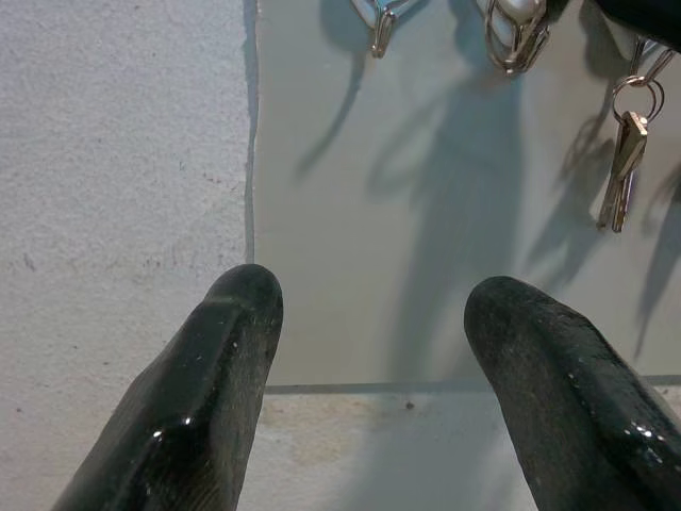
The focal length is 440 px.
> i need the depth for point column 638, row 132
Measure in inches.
7.2 inches
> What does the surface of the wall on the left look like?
It is pale and slightly rough, with a fine bumpy texture.
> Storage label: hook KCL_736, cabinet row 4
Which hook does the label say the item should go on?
The label says it should go on hook KCL_736.
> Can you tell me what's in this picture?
Two black gripper fingers reach toward a pale panel on a light wall, with metal rings and keys hanging near the top.
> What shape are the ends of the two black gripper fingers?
Rounded, blunt tips
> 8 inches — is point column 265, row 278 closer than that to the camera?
Yes
